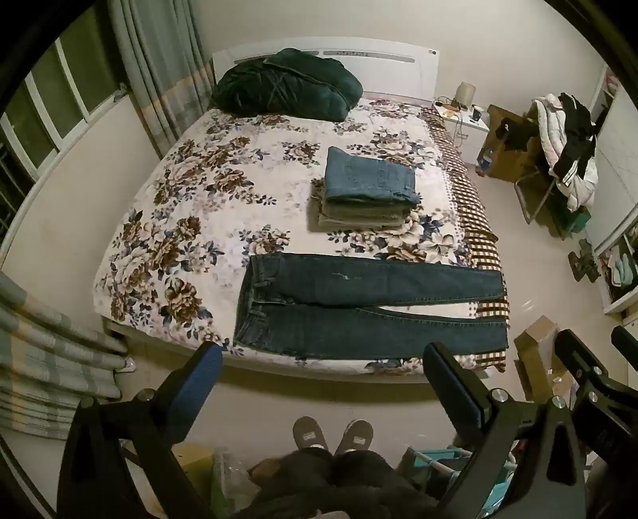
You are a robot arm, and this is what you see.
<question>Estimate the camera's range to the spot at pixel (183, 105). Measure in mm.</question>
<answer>1347 mm, roughly.</answer>
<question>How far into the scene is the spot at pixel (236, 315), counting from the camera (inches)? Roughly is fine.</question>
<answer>29 in, roughly.</answer>
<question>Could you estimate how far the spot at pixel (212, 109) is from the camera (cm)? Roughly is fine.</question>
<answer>Depth: 144 cm.</answer>
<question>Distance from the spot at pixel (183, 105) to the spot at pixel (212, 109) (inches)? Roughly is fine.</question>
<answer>Somewhere around 10 in.</answer>
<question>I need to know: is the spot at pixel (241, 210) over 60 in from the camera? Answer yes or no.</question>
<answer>no</answer>
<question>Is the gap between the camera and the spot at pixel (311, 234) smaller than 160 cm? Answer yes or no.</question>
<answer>yes</answer>
